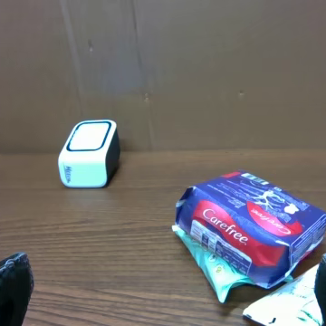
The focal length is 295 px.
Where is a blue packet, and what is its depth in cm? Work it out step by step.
Location: (253, 226)
Edges: (200, 182), (302, 257)
Apparent size = √((302 − 200)² + (257 − 182)²) = 127 px
Real size ≈ 12.3 cm
Depth = focal length × real size ÷ apparent size = 295 × 12.3 ÷ 127 = 28.6 cm
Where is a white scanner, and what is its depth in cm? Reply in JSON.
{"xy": [89, 155], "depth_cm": 51.3}
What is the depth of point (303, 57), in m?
0.53
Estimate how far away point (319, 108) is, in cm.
56.1
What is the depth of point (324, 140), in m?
0.58
